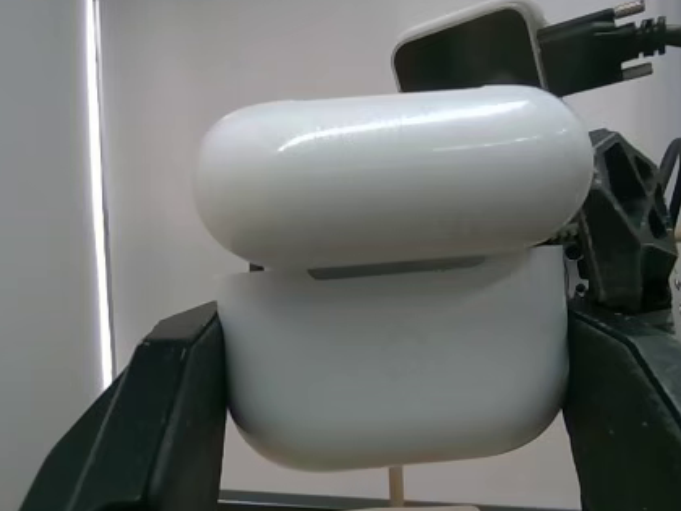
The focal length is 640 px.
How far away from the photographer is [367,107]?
8.0 cm

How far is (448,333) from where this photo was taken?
8.8 centimetres

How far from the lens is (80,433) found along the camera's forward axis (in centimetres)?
6.5

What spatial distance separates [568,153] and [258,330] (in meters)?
0.046

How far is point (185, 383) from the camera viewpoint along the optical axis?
0.074 m

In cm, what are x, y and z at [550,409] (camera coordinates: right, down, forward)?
(3.0, 2.2, 9.0)

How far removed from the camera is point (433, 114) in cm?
7.8

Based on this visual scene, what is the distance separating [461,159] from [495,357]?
0.029m

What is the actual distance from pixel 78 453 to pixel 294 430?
0.032 m

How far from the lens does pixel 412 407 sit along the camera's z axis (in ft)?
0.289

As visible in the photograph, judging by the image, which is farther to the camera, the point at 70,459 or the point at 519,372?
the point at 519,372

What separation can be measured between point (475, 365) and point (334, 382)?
0.020 metres

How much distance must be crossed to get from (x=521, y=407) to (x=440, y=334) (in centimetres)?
1.5

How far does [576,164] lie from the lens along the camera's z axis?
7.9cm

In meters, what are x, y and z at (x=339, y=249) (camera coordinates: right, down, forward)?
(0.000, -0.001, 0.081)

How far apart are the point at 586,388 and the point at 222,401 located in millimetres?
51

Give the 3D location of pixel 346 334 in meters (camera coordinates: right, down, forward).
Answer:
(0.001, 0.011, 0.088)

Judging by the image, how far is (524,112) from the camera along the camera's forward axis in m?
0.078

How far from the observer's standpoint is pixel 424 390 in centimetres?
8.8

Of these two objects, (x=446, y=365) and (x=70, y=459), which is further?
(x=446, y=365)
